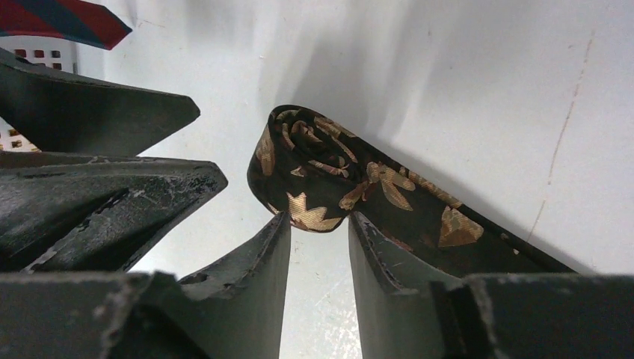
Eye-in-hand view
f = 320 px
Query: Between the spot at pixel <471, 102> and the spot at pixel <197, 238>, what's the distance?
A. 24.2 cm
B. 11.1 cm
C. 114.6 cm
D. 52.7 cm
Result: A.
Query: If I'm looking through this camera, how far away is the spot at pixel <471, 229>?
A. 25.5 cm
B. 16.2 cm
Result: B.
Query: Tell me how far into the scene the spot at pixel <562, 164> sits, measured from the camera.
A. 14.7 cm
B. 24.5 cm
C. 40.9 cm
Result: A.
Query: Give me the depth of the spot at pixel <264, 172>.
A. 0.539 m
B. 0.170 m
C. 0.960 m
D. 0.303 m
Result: B.
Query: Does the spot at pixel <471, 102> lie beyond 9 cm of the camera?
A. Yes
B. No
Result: A.
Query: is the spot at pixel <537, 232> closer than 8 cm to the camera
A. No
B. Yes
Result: A.
